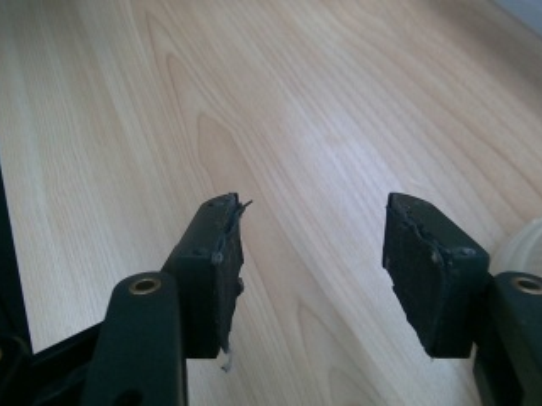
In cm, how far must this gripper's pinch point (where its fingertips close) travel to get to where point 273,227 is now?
7.8

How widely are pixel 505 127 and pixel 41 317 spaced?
0.261m

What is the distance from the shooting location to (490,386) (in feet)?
0.215

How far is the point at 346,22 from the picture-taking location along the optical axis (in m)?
0.236

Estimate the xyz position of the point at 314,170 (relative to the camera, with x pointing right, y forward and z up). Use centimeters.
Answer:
(2.4, 19.8, 1.8)

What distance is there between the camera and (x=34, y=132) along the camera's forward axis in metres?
0.243

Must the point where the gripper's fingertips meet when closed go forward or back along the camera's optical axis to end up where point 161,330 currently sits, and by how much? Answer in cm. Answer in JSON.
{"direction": "back", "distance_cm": 5.3}

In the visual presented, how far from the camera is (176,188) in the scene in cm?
20.8

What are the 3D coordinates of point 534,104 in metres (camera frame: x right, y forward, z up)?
(0.142, 0.192, 0.053)

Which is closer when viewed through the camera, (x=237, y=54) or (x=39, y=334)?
(x=39, y=334)

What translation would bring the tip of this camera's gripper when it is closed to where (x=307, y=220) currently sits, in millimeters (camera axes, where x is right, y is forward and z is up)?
(6, 75, -3)

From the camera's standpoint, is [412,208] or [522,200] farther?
[522,200]

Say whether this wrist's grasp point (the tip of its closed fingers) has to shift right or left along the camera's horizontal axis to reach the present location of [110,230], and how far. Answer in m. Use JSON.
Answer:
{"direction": "left", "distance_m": 0.100}

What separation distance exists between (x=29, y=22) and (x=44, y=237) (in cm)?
18.8

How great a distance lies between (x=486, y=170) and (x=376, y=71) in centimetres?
8.4

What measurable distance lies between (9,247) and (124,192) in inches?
3.06

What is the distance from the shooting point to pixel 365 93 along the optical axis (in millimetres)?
212

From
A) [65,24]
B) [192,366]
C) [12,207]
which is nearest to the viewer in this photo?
[192,366]

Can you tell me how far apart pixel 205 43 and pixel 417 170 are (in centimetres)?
16.3

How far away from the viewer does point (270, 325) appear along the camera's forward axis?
0.170 m

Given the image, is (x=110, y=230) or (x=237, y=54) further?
(x=237, y=54)

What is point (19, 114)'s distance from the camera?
9.95 inches

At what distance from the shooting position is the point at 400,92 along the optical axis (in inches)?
8.19

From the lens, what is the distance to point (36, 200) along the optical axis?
0.727ft

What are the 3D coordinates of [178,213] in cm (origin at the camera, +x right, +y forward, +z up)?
(-5.0, 20.2, -0.6)

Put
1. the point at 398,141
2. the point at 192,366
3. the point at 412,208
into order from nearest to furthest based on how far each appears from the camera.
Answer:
1. the point at 412,208
2. the point at 192,366
3. the point at 398,141

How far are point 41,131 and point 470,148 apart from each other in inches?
10.20
